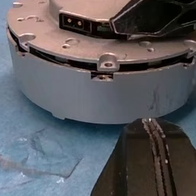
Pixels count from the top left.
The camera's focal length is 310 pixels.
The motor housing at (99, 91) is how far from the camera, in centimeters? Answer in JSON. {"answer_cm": 11.8}
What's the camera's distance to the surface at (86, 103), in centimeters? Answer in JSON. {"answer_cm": 12.2}
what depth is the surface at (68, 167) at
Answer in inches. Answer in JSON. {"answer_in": 4.6}
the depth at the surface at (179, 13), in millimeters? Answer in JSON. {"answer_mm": 112}
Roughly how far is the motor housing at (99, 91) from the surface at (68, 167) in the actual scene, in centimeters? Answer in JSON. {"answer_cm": 3.1}
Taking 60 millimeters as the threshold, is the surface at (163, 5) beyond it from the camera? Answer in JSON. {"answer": true}
